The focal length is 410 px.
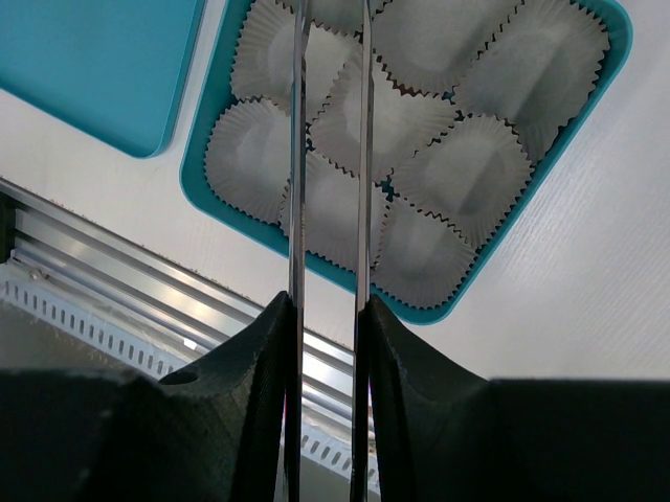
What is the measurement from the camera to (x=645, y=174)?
235mm

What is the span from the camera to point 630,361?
0.276 metres

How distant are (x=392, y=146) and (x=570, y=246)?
132mm

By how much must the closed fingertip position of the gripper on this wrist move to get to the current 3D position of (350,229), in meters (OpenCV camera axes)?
(0.012, -0.032, 0.121)

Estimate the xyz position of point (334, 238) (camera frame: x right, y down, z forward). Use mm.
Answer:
(-1, -8, 275)

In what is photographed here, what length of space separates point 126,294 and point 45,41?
0.209 metres

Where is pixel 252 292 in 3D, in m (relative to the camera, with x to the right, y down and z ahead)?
(-0.068, 0.034, 0.335)

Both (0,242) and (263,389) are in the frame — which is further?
(0,242)

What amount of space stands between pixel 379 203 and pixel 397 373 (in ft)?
0.599

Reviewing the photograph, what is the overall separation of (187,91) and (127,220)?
124 millimetres

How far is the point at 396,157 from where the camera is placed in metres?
0.240

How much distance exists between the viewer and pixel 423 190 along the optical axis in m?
0.248

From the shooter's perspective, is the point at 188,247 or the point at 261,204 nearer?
the point at 261,204

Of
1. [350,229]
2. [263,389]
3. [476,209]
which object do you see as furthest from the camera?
[350,229]

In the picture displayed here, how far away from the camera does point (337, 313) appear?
32.2 centimetres

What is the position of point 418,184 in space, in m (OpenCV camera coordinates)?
(0.049, -0.040, 0.247)

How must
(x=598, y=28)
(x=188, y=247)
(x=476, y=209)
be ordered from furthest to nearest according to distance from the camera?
(x=188, y=247)
(x=476, y=209)
(x=598, y=28)

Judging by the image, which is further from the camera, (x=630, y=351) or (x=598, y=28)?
(x=630, y=351)

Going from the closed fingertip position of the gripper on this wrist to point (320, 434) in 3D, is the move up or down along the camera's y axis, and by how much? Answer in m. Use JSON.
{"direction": "down", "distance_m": 0.149}

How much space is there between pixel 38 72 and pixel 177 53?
124mm

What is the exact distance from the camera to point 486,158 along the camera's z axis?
0.752 feet

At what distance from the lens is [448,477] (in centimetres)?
4.7

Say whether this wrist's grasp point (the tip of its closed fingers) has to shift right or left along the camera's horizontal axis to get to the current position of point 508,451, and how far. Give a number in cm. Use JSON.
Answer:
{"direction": "right", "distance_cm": 1.6}

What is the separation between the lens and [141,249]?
34.9 centimetres

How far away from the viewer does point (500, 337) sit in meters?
0.294

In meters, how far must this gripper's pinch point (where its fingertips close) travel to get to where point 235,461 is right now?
0.089

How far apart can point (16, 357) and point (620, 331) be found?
0.569 metres
